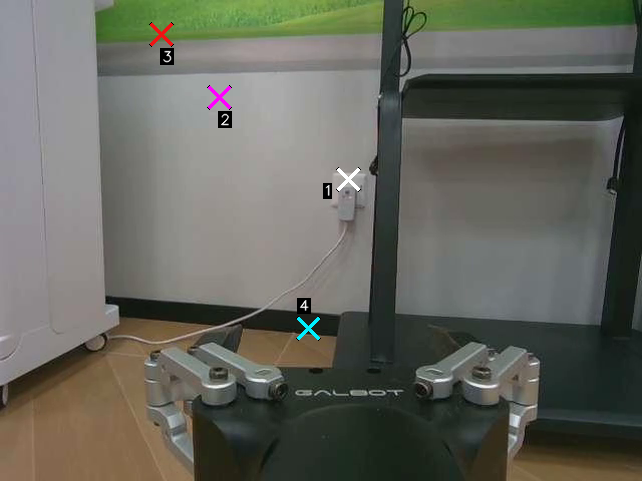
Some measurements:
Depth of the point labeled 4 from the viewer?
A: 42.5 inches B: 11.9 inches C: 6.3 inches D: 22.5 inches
A
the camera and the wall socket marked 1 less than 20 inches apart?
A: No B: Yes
A
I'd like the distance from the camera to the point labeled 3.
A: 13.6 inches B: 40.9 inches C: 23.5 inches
B
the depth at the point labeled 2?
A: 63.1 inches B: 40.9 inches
B
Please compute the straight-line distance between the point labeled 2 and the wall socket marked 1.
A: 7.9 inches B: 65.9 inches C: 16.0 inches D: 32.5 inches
C
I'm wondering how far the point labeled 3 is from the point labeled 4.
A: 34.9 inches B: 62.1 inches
A
